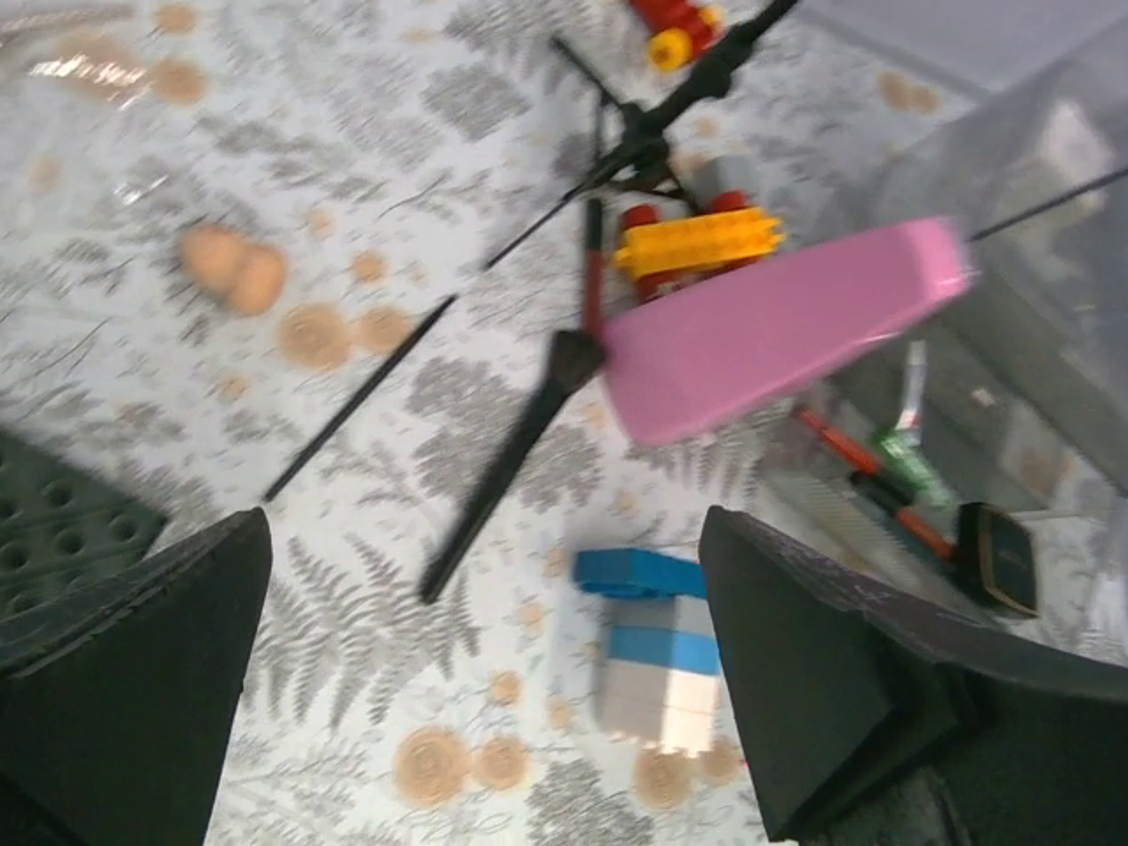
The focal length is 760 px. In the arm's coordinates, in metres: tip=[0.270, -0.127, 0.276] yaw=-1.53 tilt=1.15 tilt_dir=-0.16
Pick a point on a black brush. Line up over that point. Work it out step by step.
Black brush: at (506, 462)
Spot straight below the gripper: (282, 576)
Gap right in the image ≈ 0.120 m
Gap up in the image ≈ 0.067 m
Image right, in the arm's axes = (cos(yaw), sin(yaw)) = (cos(-1.53), sin(-1.53)) = (0.041, -0.999)
Image up, in the arm's axes = (-sin(yaw), cos(yaw)) = (0.999, 0.041)
Move = gap right × image right + gap up × image up = 0.120 × (0.041, -0.999) + 0.067 × (0.999, 0.041) = (0.072, -0.117) m
Goal = tip + move = (0.270, -0.127) + (0.072, -0.117) = (0.342, -0.244) m
Length of the move = √(0.072² + (-0.117)²) = 0.137 m
Lined up already (within 0.02 m)? 0.137 ≥ 0.02, so no
